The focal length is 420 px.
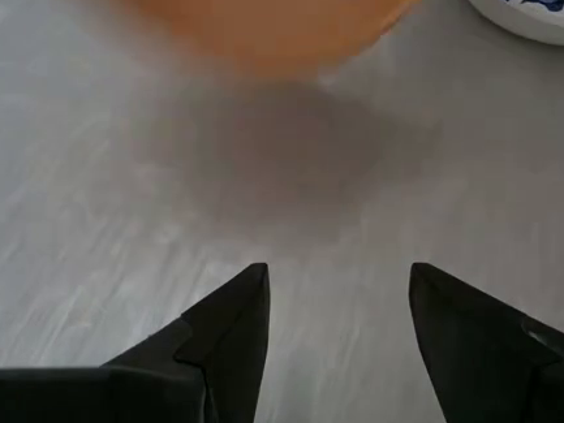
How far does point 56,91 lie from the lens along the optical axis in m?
0.227

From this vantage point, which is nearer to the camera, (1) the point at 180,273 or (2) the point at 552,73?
(1) the point at 180,273

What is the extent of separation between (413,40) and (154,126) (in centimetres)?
17.1

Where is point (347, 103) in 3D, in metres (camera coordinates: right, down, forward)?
(0.037, -0.061, 0.238)

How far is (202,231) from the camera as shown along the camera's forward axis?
193 mm

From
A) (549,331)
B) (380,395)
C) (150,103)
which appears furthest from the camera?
(150,103)

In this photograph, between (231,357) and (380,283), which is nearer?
(231,357)

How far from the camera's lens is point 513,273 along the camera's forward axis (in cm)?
18.5

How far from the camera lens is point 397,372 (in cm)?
16.5

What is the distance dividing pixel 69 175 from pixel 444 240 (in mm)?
181

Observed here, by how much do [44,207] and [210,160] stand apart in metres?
0.077

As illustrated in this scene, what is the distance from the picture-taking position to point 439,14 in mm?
284

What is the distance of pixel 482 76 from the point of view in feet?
0.834

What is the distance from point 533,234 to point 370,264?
0.083 metres

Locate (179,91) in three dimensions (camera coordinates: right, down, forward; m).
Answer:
(-0.057, -0.067, 0.236)

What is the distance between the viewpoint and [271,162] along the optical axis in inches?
8.37

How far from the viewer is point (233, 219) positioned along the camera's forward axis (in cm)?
19.5

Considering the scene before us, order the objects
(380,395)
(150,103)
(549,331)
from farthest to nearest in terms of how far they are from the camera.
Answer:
(150,103) → (380,395) → (549,331)

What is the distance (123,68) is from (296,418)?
205 millimetres

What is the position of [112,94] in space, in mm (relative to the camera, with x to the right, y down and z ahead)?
(-91, -63, 230)

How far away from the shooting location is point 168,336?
69 mm

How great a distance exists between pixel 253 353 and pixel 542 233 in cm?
17.3

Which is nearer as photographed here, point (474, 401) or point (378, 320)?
point (474, 401)
